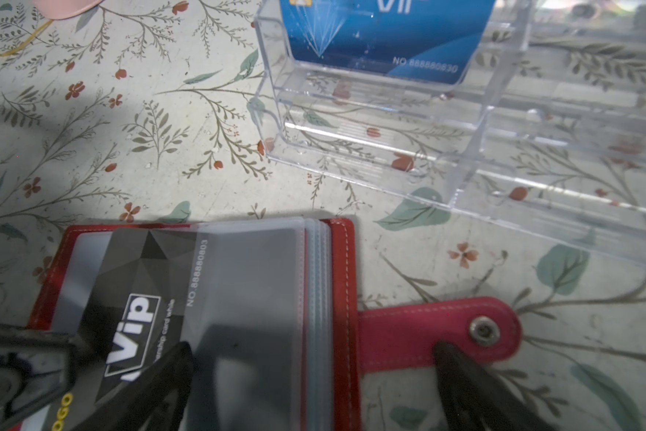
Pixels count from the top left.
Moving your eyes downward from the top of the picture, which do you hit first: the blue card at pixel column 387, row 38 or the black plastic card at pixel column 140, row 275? the blue card
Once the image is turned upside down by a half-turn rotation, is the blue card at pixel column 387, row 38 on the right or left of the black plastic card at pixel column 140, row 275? left
